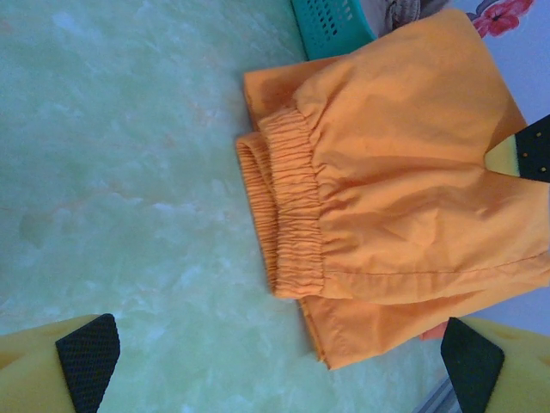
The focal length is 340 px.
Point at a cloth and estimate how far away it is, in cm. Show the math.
Position in the image: (387, 227)
Edges: (351, 55), (437, 325)
Size in the image = √((437 - 351)² + (325 - 55)²) = 283 px
Physical size ≈ 26.5 cm
Depth = focal length · physical size / size in the image = 340 · 26.5 / 283 = 31.8 cm
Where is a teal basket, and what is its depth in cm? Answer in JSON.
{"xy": [335, 29], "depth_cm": 44.1}
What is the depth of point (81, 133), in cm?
22.5
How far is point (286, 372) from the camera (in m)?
0.288
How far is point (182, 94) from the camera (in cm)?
30.1
